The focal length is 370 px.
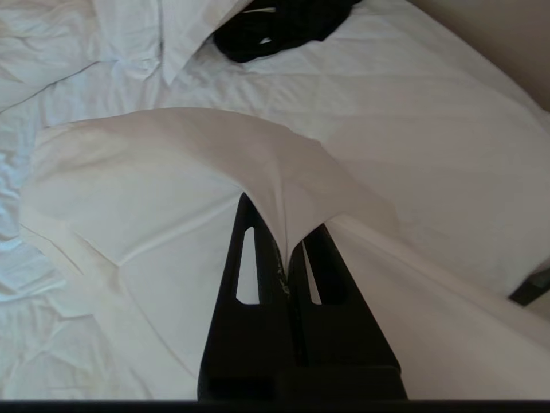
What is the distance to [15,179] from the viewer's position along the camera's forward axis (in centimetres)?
87.9

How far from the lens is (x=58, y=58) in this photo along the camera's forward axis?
966 mm

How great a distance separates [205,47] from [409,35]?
49.5 cm

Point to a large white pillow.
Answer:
(156,190)

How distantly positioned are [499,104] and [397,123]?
0.179 metres

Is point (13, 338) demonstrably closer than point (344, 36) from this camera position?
Yes

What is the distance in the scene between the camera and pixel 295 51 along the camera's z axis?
88.3cm

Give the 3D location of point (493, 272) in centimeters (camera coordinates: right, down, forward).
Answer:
(34.6, 10.4, 60.6)

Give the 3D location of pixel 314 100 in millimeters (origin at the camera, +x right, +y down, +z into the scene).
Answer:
(83, -229, 806)

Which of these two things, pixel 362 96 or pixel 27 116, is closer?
pixel 362 96

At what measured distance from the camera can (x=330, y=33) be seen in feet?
2.907

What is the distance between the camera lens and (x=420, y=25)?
0.847m

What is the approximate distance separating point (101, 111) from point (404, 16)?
781 millimetres

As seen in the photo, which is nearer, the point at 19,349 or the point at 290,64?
the point at 19,349

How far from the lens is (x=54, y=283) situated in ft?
2.401

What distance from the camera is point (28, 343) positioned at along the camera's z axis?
0.689 metres

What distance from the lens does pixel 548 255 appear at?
59.3cm

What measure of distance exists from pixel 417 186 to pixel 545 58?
0.378 m
